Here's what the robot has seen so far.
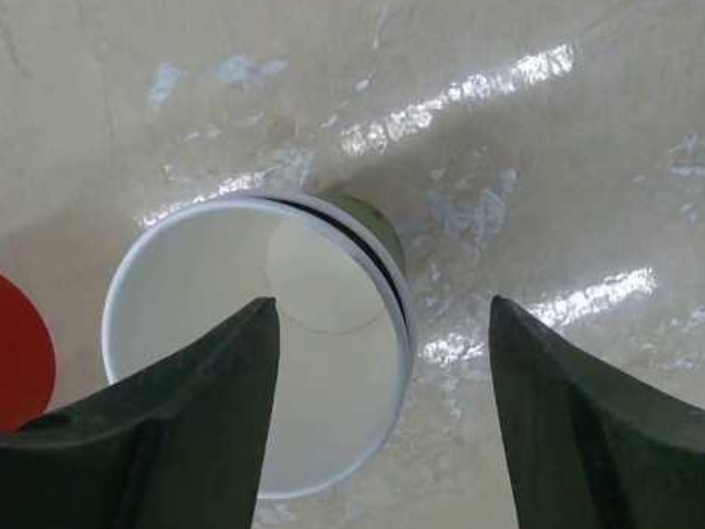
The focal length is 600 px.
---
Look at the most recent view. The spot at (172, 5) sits 279 mm from the camera.
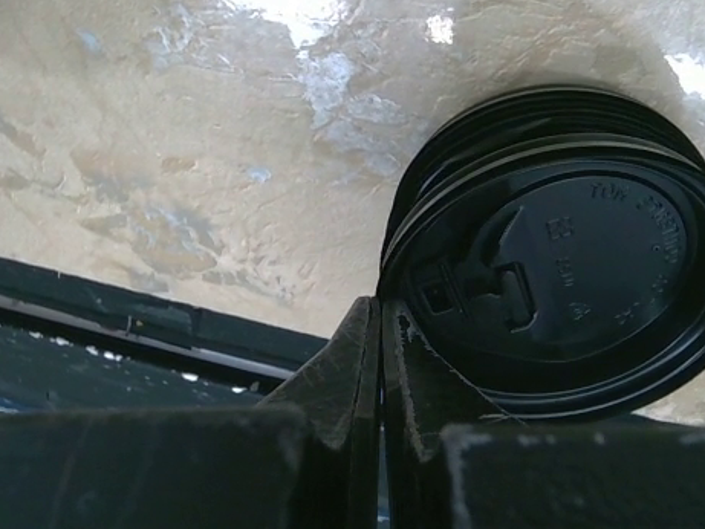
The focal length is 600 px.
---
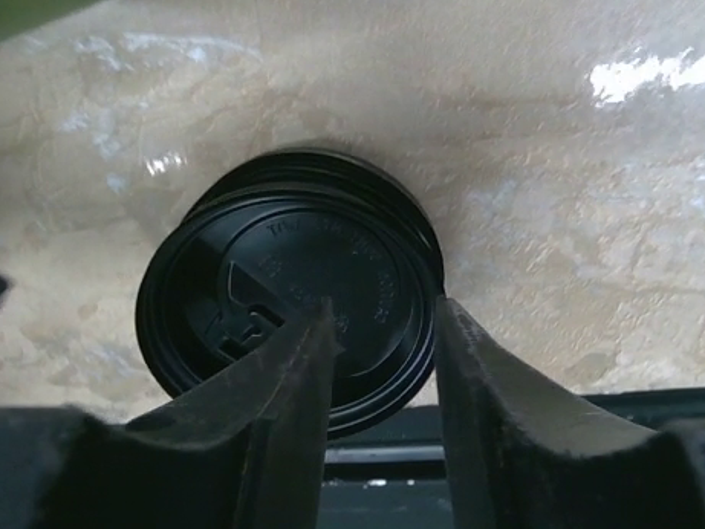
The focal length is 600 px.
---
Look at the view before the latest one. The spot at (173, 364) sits 290 mm from the camera.
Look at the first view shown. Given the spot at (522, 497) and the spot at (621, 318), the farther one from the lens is the spot at (621, 318).
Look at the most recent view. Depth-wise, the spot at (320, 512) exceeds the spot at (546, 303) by 87 mm.
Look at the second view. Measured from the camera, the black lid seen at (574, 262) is 158 mm away.
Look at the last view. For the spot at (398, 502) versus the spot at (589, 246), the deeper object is the spot at (398, 502).
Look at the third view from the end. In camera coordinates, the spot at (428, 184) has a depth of 277 mm.
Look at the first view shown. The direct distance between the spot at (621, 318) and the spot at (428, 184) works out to 110 mm.
